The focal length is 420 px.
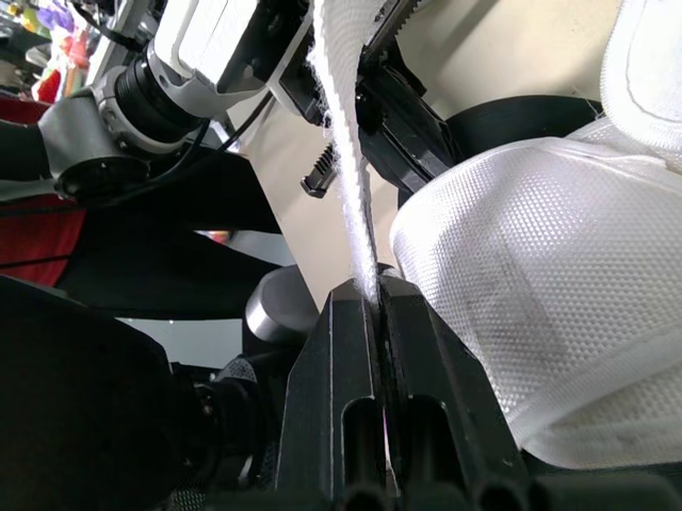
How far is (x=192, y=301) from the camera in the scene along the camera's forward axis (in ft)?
2.44

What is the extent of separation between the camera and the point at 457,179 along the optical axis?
140mm

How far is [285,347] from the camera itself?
0.43 metres

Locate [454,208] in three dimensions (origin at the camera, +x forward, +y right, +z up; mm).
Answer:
(137, 36, 16)

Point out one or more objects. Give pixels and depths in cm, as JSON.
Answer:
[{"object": "white strap", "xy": [344, 160], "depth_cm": 7.6}]

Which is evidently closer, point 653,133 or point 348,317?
point 348,317

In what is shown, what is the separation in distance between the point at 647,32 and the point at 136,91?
257 mm

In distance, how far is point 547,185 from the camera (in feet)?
0.39

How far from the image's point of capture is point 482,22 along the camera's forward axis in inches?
8.52

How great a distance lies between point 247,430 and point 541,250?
0.955 ft

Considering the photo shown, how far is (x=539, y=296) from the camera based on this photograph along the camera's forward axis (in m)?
0.11

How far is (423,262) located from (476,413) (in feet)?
0.27

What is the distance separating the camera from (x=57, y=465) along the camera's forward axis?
0.20 m

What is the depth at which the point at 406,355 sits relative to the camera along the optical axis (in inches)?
2.66

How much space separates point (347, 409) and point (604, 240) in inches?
3.16

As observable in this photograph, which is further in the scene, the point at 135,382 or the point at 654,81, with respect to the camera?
the point at 135,382

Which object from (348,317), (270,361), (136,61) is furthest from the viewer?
(270,361)

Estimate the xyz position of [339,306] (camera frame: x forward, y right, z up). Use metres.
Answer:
(0.080, -0.001, -0.009)
